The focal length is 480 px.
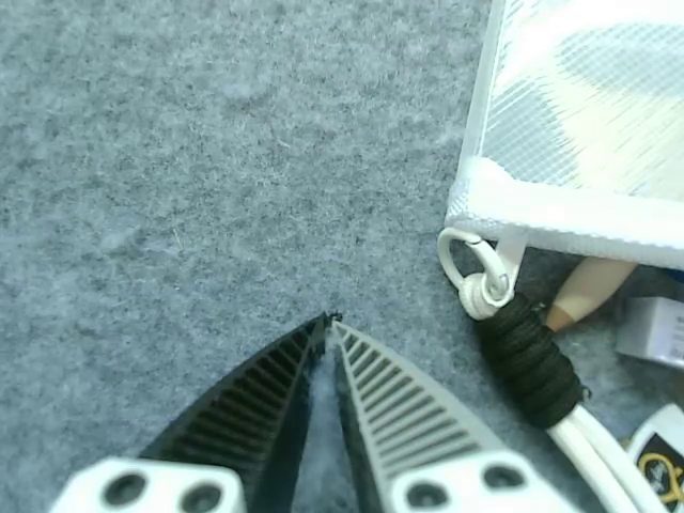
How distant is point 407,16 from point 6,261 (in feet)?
0.439

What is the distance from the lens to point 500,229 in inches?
4.58

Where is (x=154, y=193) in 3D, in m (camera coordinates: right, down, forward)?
(-0.053, -0.017, 0.137)

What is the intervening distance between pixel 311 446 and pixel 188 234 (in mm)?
66

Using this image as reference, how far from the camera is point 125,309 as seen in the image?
5.22 inches

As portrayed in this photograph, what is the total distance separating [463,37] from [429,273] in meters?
0.071

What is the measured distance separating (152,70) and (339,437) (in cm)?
11.5

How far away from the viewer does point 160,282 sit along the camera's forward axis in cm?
13.4

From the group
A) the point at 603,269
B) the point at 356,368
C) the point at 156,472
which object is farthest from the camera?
the point at 603,269

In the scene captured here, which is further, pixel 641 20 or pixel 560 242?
pixel 641 20

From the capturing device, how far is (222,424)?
0.087 m

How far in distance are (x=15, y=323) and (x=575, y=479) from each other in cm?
15.6

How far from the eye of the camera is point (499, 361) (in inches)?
4.75

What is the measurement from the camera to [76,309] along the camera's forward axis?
0.133 metres

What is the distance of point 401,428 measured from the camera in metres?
0.084

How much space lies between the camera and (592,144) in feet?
0.431

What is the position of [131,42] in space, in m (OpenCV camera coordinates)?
(-0.061, -0.062, 0.142)

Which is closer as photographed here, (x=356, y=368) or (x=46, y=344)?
(x=356, y=368)

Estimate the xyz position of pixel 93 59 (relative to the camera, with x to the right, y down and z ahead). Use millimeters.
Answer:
(-72, -57, 141)

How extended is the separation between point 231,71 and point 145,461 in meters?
0.109

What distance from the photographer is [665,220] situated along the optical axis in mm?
108

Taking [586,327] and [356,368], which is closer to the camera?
[356,368]

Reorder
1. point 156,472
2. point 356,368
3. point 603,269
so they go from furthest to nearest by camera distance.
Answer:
point 603,269, point 356,368, point 156,472
